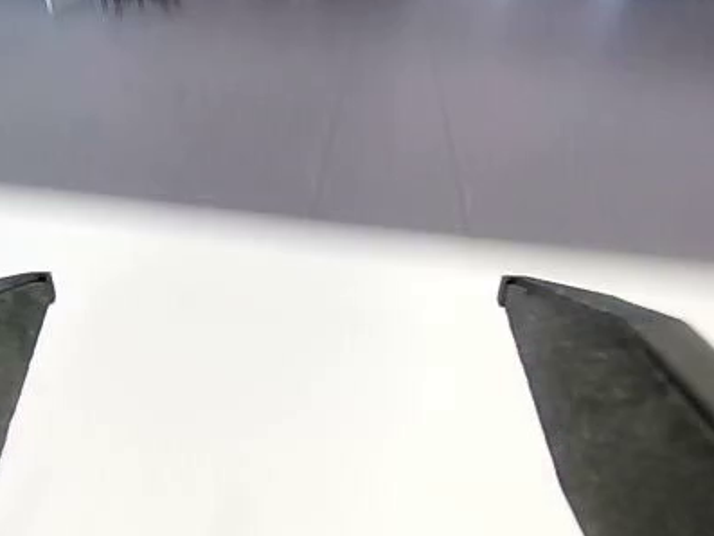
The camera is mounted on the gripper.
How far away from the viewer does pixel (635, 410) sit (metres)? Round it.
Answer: 0.07 metres
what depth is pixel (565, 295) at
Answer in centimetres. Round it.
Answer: 9 centimetres
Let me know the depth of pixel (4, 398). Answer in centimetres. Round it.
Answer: 8 centimetres
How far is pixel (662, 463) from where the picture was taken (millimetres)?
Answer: 67 millimetres
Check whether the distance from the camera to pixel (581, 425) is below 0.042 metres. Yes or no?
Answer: No
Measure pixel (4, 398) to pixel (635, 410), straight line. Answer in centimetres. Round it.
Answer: 9 centimetres
